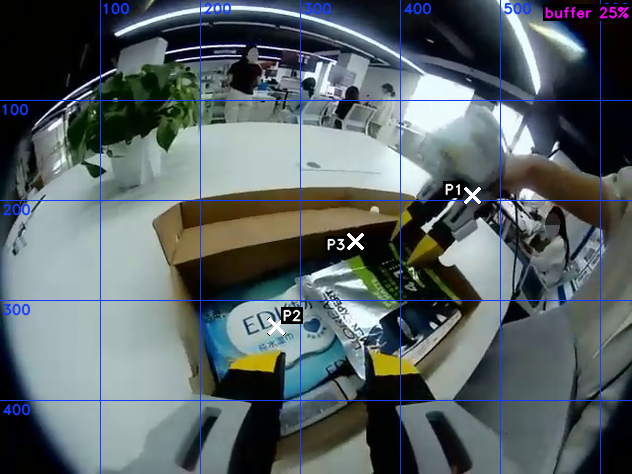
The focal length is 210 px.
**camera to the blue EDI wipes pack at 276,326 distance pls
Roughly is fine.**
0.18 m from the camera.

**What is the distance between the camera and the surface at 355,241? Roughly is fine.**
0.24 m from the camera.

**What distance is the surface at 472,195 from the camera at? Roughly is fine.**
0.18 m or so.

